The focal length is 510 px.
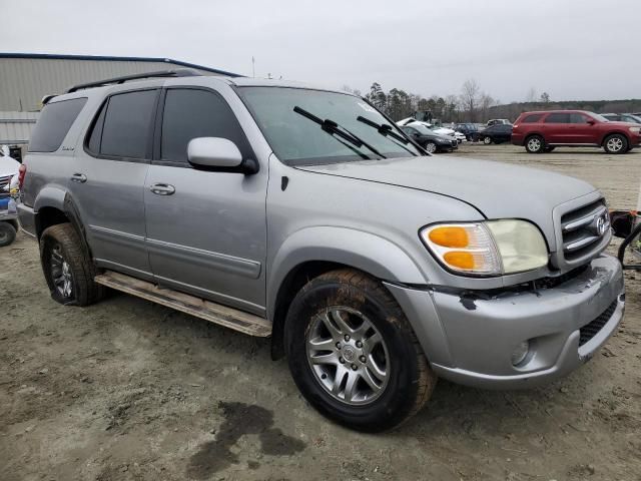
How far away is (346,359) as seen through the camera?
8.50 ft

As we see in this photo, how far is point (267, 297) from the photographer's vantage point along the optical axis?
288cm

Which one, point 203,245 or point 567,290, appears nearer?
point 567,290

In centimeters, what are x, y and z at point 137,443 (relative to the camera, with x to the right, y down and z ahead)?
(-92, 102, 256)

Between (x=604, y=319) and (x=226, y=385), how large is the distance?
214cm

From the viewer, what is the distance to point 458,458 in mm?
2410

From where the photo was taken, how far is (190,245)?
3.20m

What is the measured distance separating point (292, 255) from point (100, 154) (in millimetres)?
2172

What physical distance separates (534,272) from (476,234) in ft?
1.06

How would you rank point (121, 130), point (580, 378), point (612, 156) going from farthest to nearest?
point (612, 156), point (121, 130), point (580, 378)

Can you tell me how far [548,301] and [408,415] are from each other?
0.83 m

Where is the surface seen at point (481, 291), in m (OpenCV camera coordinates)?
(0.69, 0.22, 2.18)

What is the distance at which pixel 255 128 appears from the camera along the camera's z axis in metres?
2.95

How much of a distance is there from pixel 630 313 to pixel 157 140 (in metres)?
3.82

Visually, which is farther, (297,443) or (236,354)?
(236,354)

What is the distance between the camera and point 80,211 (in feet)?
13.4

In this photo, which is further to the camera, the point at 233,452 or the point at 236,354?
the point at 236,354

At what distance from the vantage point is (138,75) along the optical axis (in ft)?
12.9

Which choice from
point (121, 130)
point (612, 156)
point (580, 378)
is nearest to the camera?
point (580, 378)

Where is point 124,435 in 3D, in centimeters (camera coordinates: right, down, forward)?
(-101, 100, 263)

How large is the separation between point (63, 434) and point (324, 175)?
1.91 meters

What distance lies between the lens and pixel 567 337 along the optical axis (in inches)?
86.9

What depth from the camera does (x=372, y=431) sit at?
8.30ft
